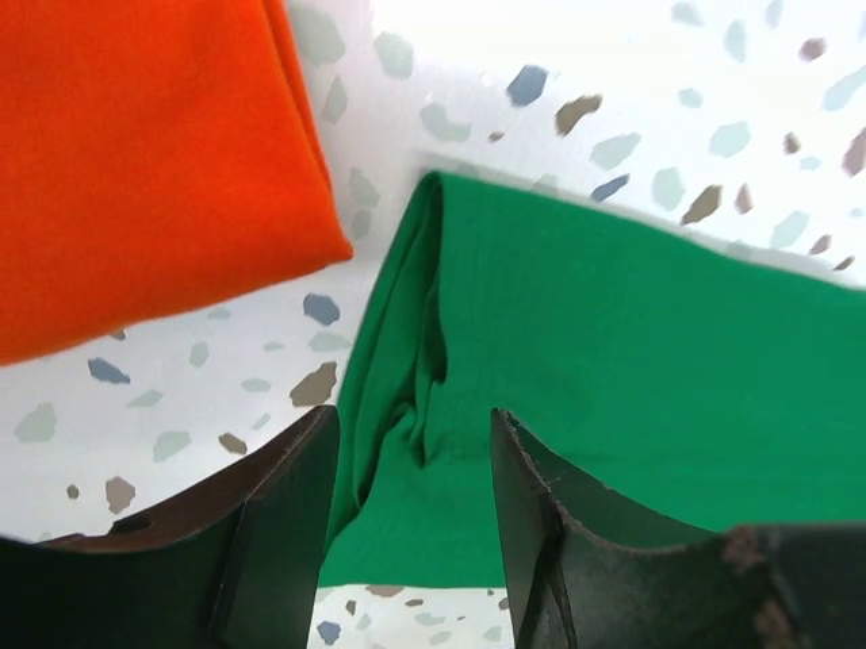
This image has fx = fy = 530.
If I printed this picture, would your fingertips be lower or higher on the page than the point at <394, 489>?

higher

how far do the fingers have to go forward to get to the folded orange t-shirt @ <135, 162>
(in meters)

about 0.04 m

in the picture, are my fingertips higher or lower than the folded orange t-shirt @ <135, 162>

lower

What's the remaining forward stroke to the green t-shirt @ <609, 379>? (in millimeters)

about 71 mm

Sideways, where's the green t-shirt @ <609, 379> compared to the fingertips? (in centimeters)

right by 9 cm

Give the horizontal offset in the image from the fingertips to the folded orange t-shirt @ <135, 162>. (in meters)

left by 0.07 m

